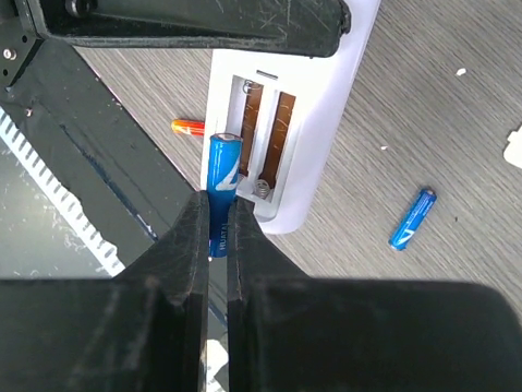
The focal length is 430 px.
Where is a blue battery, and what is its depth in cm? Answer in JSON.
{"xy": [225, 144], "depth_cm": 13.1}
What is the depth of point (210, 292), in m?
0.347
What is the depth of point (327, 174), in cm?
29.0
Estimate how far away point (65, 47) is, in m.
0.358
